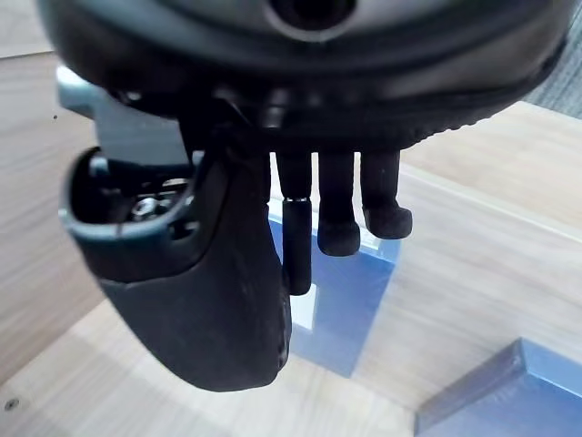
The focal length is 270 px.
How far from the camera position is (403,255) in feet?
0.825

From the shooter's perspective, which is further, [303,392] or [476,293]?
[303,392]

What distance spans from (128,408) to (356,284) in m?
0.351

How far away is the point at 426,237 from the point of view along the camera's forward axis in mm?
231

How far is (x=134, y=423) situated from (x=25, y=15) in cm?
45.9

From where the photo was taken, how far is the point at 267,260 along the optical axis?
0.232ft

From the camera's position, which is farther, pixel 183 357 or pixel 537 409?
pixel 537 409

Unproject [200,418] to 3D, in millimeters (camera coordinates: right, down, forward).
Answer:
(-128, 262, 370)

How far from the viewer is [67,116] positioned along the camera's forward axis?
0.307 metres

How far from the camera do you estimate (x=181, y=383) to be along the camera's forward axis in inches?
15.75

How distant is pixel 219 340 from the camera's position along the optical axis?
6.4 centimetres

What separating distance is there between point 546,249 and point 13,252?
51.8 cm

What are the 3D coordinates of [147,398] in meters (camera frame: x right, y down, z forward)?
(-0.204, 0.241, 0.379)

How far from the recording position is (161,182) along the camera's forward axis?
0.168 feet

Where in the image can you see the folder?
(341,309)

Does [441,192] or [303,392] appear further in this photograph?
[303,392]

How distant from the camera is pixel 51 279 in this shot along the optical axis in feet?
1.225

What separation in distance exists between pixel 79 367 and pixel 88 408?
6.6 centimetres
